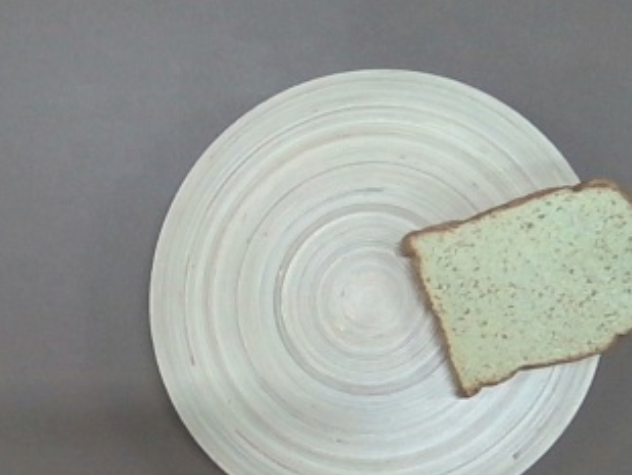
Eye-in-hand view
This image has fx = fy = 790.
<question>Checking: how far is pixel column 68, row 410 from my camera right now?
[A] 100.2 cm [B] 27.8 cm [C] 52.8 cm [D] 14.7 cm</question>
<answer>[C]</answer>
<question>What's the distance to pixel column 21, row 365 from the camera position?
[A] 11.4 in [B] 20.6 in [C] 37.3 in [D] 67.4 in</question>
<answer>[B]</answer>
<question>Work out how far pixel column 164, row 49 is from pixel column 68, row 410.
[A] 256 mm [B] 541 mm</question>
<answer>[A]</answer>
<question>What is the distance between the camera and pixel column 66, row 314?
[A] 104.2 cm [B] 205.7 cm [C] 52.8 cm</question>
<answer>[C]</answer>
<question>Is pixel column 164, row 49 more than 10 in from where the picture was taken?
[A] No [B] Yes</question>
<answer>[B]</answer>
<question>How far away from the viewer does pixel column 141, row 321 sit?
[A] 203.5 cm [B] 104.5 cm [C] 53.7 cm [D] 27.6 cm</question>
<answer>[C]</answer>
